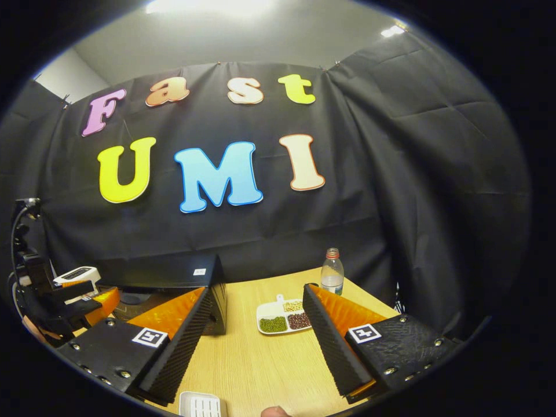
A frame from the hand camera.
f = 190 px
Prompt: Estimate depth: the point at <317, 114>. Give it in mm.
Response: 823

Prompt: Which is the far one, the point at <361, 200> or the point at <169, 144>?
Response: point at <361, 200>

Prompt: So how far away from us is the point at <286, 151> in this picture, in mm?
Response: 761

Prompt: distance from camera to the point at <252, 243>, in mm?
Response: 704

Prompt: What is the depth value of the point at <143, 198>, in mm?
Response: 616

